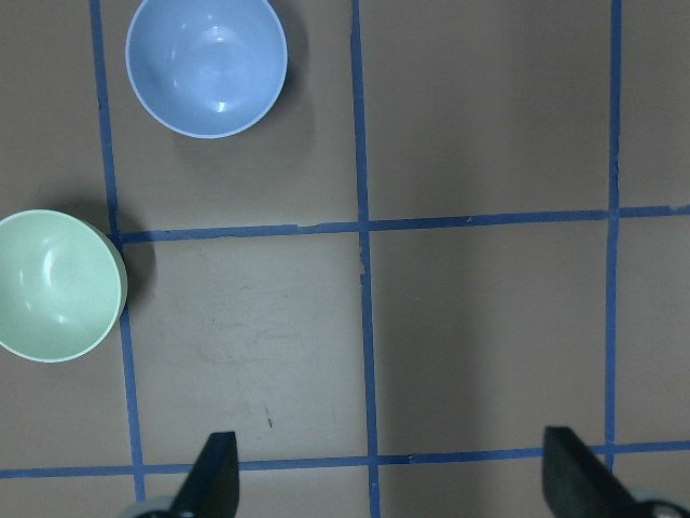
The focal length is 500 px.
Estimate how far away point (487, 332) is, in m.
0.496
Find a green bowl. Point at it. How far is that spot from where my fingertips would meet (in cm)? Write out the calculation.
Where the fingertips would meet: at (386, 440), depth ≈ 16.0 cm
Green bowl: at (63, 277), depth ≈ 48.5 cm
Ahead = object depth − fingertip depth = 48.5 − 16.0 = 32.5 cm
Right of the fingertips ≈ -28.9 cm
Down from the fingertips ≈ -4.1 cm
Distance = √(ahead² + right² + down²) = √(32.5² + (-28.9)² + (-4.1)²) = 43.7 cm
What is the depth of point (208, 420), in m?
0.508
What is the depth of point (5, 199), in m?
0.488
